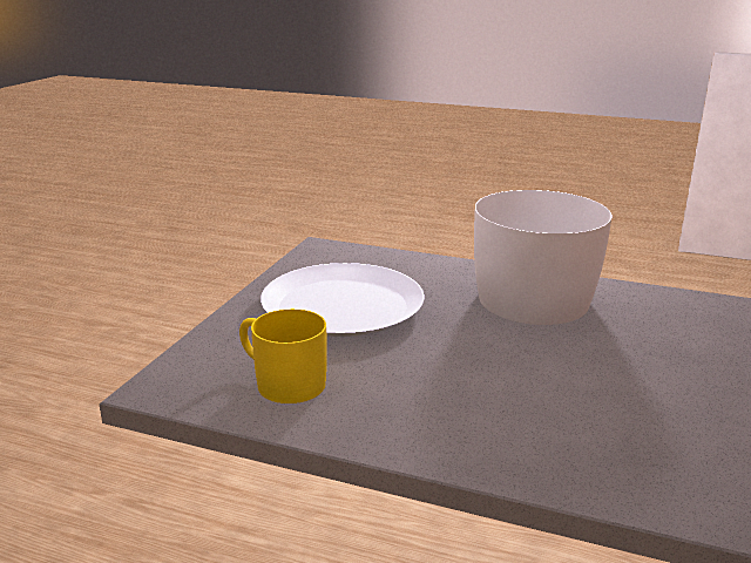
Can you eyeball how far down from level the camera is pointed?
approx. 24 deg
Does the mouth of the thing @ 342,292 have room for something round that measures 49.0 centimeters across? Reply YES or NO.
NO
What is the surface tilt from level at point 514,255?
approx. 88 deg
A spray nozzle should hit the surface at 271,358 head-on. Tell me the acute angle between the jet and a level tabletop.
approx. 1 deg
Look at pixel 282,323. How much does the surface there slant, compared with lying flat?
approx. 90 deg
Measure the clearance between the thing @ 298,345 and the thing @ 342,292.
approx. 5.5 centimeters
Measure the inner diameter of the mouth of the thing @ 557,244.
approx. 18.3 centimeters
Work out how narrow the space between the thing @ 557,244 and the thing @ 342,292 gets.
approx. 7.9 centimeters
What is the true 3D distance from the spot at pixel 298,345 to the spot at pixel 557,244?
approx. 36.8 centimeters
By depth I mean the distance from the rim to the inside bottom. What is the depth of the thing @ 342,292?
approx. 1.7 centimeters
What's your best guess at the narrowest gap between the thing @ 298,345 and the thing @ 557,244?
approx. 27.0 centimeters
